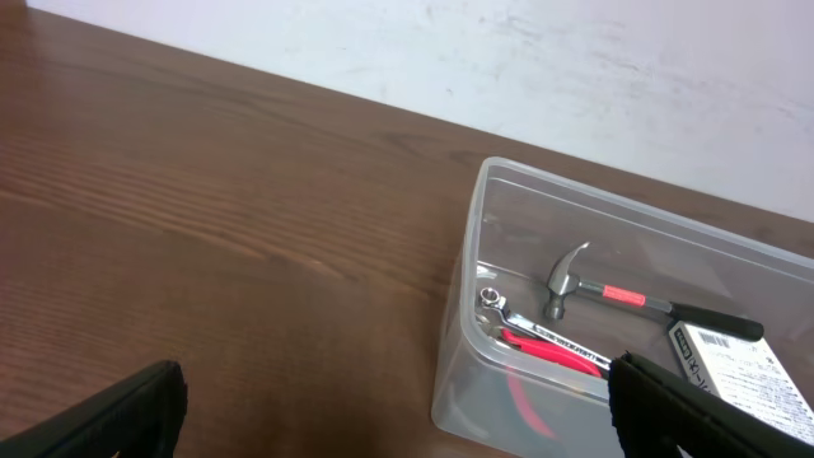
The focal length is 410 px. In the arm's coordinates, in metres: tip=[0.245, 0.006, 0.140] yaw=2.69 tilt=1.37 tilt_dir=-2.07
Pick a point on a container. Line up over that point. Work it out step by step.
Container: at (464, 344)
Going straight down, the gripper lands: below the image
Error right in the image ~ 0.043 m
Error up in the image ~ 0.061 m
Image right, in the arm's axes = (cos(yaw), sin(yaw)) = (cos(2.69), sin(2.69)) = (-0.900, 0.436)
Image up, in the arm's axes = (-sin(yaw), cos(yaw)) = (-0.436, -0.900)
Move = error right * image right + error up * image up = 0.043 * (-0.900, 0.436) + 0.061 * (-0.436, -0.900) = (-0.065, -0.036) m
New position = tip + move = (0.245, 0.006) + (-0.065, -0.036) = (0.180, -0.030) m
Distance to move = sqrt((-0.065)**2 + (-0.036)**2) = 0.074 m
Lined up before the move (within 0.02 m)? 0.074 >= 0.02, so no
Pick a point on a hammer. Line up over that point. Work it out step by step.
Hammer: at (598, 291)
Going straight down, the gripper lands: below the image
Error right in the image ~ 0.197 m
Error up in the image ~ 0.189 m
Image right, in the arm's axes = (cos(yaw), sin(yaw)) = (cos(2.69), sin(2.69)) = (-0.900, 0.436)
Image up, in the arm's axes = (-sin(yaw), cos(yaw)) = (-0.436, -0.900)
Move = error right * image right + error up * image up = 0.197 * (-0.900, 0.436) + 0.189 * (-0.436, -0.900) = (-0.260, -0.084) m
New position = tip + move = (0.245, 0.006) + (-0.260, -0.084) = (-0.015, -0.078) m
Distance to move = sqrt((-0.260)**2 + (-0.084)**2) = 0.273 m
Lined up before the move (within 0.02 m)? 0.273 >= 0.02, so no
